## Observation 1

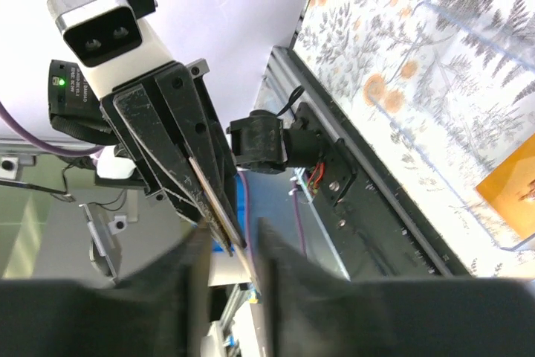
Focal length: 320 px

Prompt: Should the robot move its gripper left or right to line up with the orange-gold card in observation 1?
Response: right

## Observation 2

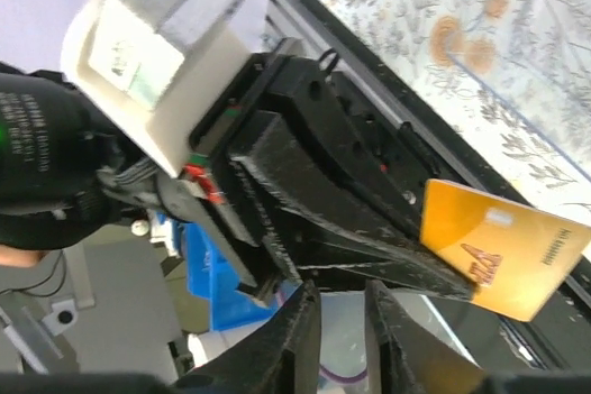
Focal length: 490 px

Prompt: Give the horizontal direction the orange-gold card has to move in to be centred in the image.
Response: left

